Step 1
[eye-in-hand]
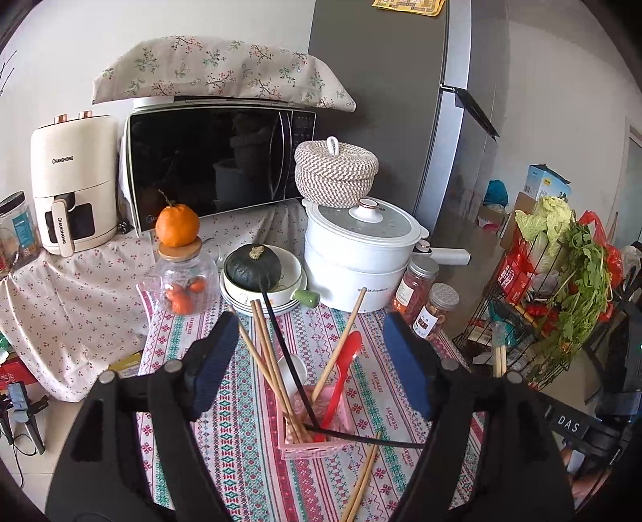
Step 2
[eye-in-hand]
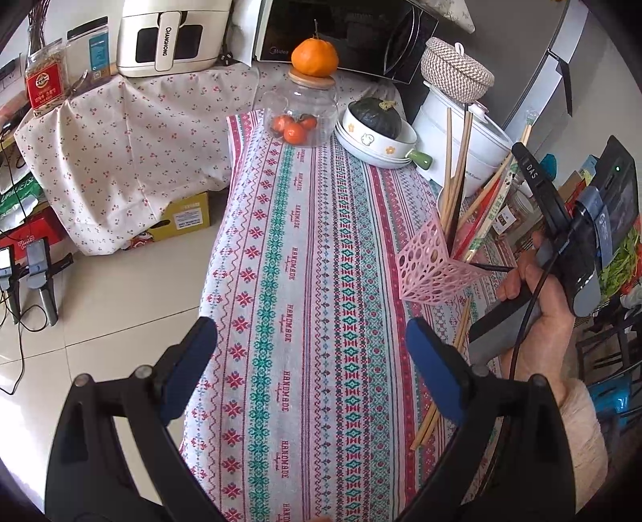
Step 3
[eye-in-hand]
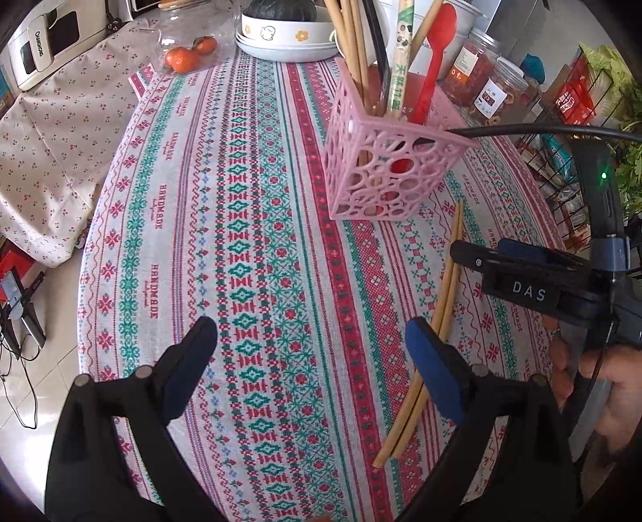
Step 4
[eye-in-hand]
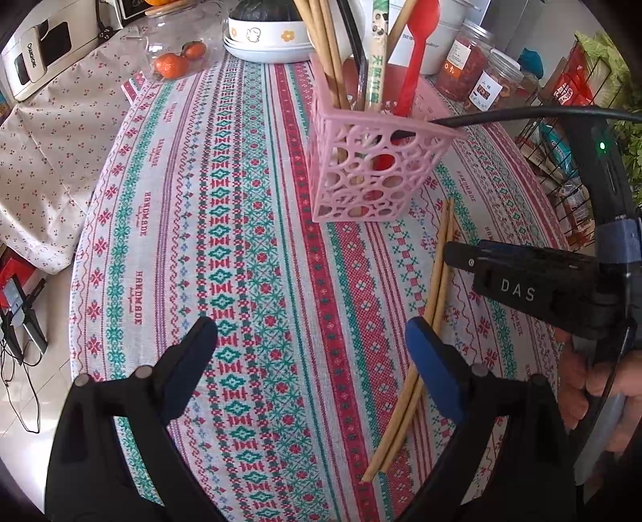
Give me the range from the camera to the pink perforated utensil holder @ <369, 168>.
It's about 0.129 meters away.
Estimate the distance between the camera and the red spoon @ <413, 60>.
About 0.113 meters from the camera.
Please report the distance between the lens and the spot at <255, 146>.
Its depth is about 0.204 meters.
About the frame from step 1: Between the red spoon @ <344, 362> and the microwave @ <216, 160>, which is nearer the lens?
I'd say the red spoon.
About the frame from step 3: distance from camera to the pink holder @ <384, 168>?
About 0.132 meters from the camera.
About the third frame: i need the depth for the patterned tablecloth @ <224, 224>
I'd estimate 0.177 meters.
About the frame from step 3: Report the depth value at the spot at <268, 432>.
Somewhere near 0.124 meters.
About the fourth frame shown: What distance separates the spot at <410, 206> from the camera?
It's roughly 0.195 meters from the lens.
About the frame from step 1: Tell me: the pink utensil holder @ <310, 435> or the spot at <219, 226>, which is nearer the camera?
Going with the pink utensil holder @ <310, 435>.
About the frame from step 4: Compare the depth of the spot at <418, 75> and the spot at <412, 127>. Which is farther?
The spot at <418, 75> is further away.
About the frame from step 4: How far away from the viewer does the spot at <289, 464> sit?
Somewhere near 0.113 meters.
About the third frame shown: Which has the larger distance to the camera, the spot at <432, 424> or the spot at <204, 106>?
the spot at <204, 106>
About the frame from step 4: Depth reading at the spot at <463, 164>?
Somewhere near 0.228 meters.
